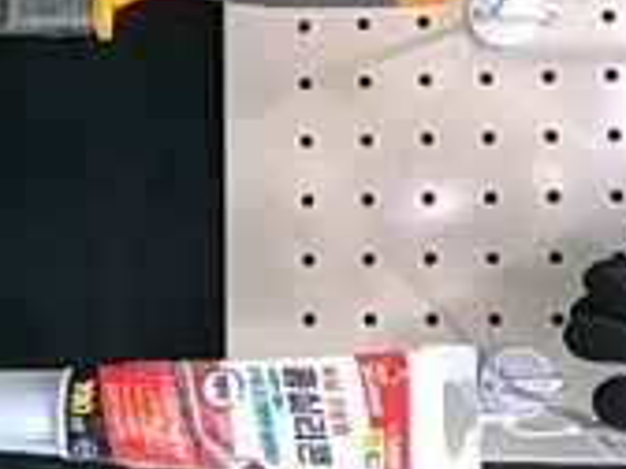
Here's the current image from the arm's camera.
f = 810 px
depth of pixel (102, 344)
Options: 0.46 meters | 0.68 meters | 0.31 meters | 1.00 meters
0.46 meters
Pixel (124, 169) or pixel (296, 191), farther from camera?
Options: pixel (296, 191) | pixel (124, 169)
pixel (124, 169)
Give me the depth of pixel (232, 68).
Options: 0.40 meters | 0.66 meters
0.40 meters
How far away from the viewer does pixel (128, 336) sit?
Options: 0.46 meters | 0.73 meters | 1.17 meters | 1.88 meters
0.46 meters
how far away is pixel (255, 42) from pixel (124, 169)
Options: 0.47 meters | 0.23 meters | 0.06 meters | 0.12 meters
0.12 meters
